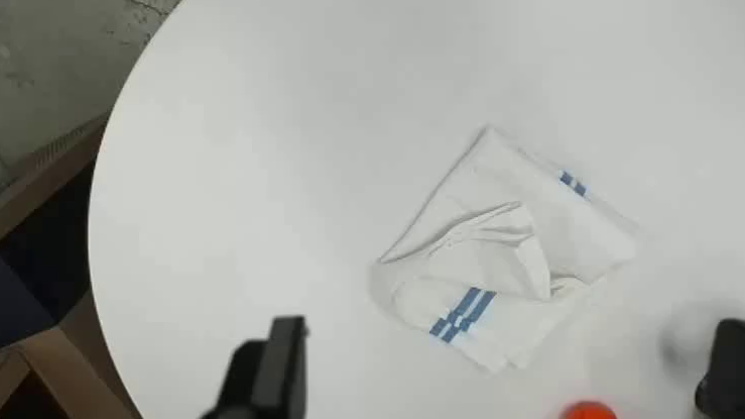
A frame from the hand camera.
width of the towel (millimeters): 173
